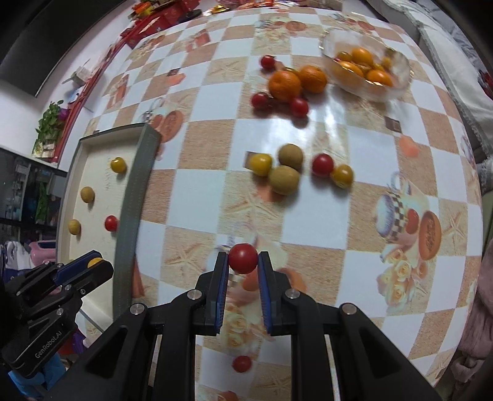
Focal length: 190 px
Depth comparison between the yellow fruit at pixel [261, 162] and the red cherry tomato at pixel [243, 256]: which is farther?
yellow fruit
What width must the gripper clear to close on the yellow fruit at pixel [261, 162] (m)?
0.021
